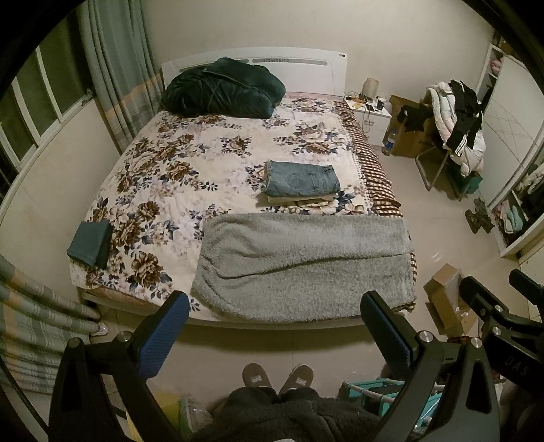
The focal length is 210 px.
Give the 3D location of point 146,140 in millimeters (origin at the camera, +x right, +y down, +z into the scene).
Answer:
(-914, -651, 1208)

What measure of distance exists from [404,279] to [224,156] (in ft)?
3.540

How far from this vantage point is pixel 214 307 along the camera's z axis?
27.64 inches

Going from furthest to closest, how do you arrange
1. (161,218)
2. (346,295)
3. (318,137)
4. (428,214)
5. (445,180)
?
(445,180) > (428,214) > (318,137) > (161,218) > (346,295)

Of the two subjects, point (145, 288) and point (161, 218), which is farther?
point (161, 218)

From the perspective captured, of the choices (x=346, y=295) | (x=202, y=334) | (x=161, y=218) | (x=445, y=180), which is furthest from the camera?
(x=445, y=180)

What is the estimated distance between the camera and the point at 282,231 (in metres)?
0.840

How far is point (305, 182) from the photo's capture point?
34.66 inches

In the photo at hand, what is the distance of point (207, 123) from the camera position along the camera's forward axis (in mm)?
1289

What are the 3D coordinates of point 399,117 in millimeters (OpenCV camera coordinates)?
(1280, -1151, 1621)

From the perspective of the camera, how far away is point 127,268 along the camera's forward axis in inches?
29.68

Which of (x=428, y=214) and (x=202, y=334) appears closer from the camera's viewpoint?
(x=202, y=334)

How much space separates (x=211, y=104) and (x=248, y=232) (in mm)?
1104

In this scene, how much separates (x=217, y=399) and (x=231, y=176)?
3.941ft

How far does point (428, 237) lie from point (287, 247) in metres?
1.420

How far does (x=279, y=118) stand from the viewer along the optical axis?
4.448ft

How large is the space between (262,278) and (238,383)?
0.677 m

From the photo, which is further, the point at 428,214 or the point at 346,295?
the point at 428,214

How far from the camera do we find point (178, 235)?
0.831 meters

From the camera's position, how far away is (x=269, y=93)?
1.363 meters

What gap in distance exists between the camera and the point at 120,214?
0.879 metres

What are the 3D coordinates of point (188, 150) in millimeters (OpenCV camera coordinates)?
(-511, -487, 1127)

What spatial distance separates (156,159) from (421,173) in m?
2.478
